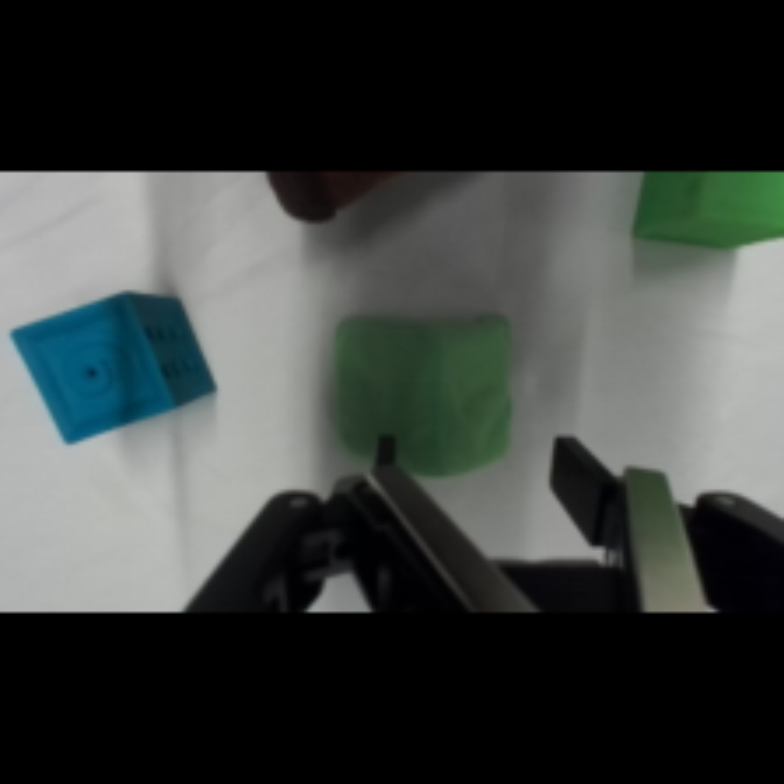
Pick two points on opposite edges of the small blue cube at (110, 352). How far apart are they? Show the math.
Real size: about 5.5 cm
Opposite edges: (94, 305), (133, 421)
Size in pixels = sqrt((133 - 94)^2 + (421 - 305)^2) = 122 px
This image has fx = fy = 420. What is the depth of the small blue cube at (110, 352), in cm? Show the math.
Distance from the camera = focal length * real size / size in pixels = 420 * 5.5 / 122 = 18.9 cm
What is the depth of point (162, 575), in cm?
26.9
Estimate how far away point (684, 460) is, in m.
0.268
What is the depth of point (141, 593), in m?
0.271
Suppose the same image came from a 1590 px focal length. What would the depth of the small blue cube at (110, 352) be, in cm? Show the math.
Distance from the camera = focal length * real size / size in pixels = 1590 * 5.5 / 122 = 71.7 cm
